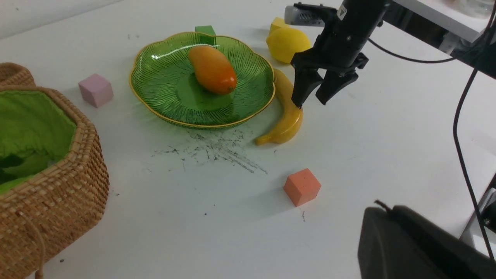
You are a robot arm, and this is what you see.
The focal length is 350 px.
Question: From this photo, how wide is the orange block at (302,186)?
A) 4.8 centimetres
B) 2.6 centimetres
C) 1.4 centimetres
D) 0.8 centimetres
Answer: A) 4.8 centimetres

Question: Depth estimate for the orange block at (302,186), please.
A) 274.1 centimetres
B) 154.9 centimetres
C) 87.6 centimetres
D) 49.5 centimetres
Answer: D) 49.5 centimetres

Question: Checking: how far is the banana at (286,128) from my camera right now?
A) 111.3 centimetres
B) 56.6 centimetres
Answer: B) 56.6 centimetres

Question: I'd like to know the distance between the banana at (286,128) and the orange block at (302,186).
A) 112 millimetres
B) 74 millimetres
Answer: A) 112 millimetres

